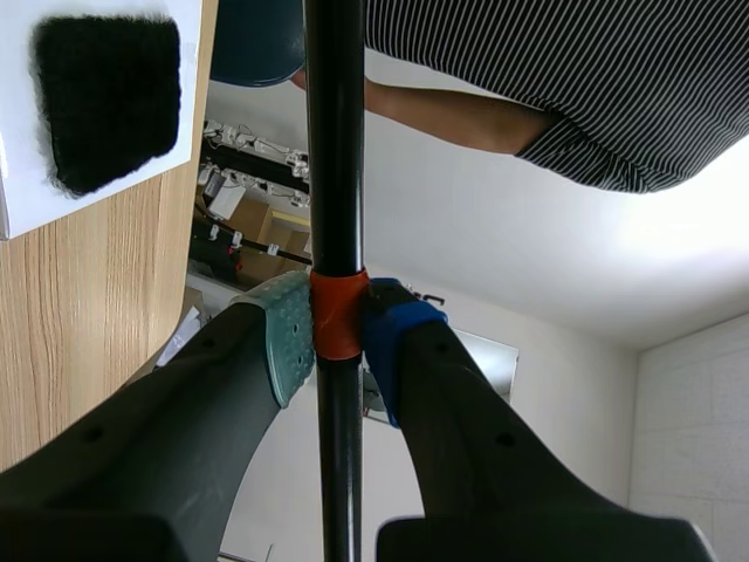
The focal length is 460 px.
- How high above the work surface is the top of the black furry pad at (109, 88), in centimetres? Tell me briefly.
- It reaches 9.2 cm.
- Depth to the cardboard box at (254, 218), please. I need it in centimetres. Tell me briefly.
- 220.7 cm from the camera.
